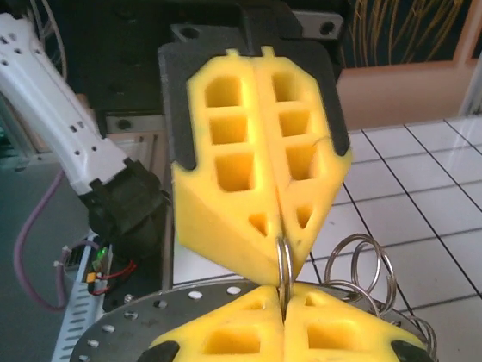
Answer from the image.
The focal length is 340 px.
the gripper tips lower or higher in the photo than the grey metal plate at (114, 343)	Higher.
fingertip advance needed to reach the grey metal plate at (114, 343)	0.020 m.
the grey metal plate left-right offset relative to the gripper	0.065 m to the left.
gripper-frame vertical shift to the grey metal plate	0.043 m down.
